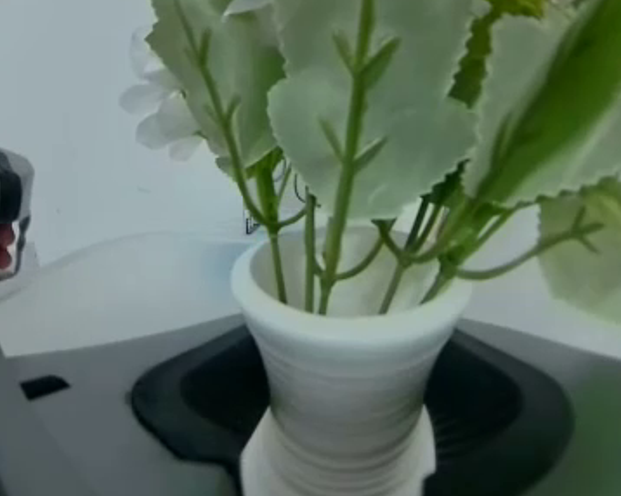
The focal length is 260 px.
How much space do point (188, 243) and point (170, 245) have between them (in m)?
0.046

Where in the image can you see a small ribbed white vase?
(349,394)

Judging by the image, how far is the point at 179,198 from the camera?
62.4 cm

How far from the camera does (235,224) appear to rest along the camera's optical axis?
2.279 ft

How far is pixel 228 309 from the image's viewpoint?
49.7 centimetres

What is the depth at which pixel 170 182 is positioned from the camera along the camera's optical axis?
1.977ft

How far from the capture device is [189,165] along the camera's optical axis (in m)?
0.602

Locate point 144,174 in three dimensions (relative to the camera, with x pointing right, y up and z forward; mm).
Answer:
(-408, 162, 575)

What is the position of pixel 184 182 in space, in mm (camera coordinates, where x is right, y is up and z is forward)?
(-316, 151, 614)

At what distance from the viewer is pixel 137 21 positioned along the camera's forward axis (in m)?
0.425

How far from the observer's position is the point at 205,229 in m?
0.676

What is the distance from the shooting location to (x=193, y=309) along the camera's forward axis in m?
0.495
